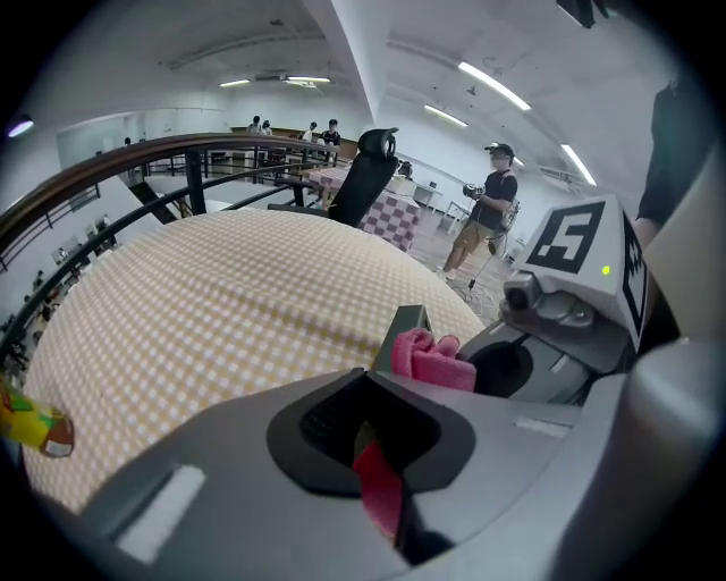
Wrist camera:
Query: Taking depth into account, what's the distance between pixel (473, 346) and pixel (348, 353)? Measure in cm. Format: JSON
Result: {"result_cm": 15.4}
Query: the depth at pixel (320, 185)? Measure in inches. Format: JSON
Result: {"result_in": 44.2}
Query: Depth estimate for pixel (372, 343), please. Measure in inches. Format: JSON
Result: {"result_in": 9.6}
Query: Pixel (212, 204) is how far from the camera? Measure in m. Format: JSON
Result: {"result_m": 2.677}
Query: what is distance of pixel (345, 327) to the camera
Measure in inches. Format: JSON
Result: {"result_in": 9.9}
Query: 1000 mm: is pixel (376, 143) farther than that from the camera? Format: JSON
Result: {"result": false}
